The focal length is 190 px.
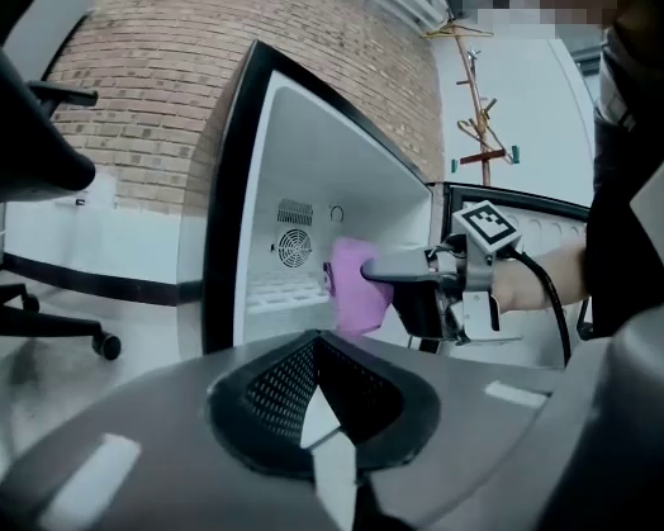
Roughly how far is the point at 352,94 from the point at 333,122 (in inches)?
41.30

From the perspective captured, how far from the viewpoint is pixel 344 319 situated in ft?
0.697

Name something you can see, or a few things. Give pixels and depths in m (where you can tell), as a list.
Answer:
- brick wall [165,70]
- cloth [351,287]: 0.223 m

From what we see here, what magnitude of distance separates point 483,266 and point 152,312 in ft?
2.899

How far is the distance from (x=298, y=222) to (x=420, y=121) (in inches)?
54.60

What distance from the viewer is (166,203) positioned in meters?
0.549

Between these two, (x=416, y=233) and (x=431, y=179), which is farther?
(x=431, y=179)

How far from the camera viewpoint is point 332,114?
0.468 ft

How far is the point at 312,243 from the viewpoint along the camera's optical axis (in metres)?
0.417

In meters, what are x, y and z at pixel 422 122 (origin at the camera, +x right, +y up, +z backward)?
(0.693, 1.029, -1.112)

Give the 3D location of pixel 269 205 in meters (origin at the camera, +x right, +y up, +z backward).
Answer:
(-0.118, 0.111, -0.334)

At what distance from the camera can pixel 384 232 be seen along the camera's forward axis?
42.9 cm

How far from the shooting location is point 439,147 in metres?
1.241

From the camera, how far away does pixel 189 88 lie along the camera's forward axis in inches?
18.04

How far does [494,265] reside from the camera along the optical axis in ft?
0.529

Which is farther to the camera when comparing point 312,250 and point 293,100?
point 312,250

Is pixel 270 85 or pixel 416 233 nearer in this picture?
pixel 270 85

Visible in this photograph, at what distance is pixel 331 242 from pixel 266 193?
0.198 metres
